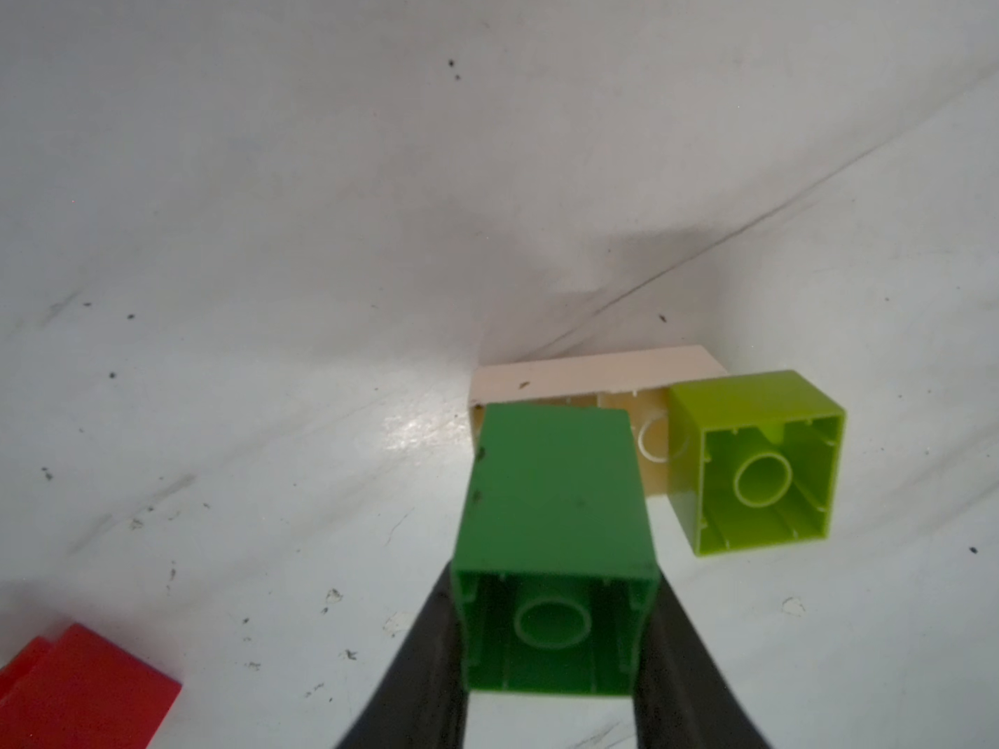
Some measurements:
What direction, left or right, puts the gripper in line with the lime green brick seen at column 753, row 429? right
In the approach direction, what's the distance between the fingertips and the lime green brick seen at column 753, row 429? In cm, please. 2.0
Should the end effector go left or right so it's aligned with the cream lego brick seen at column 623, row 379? right
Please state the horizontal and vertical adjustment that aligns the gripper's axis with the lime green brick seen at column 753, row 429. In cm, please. right: 4.4, up: 2.0
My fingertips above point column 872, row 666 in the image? yes
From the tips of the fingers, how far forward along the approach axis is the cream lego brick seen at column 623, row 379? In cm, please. 3.5
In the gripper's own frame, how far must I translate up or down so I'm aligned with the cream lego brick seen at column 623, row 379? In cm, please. up: 2.3
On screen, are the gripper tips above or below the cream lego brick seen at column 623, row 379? below
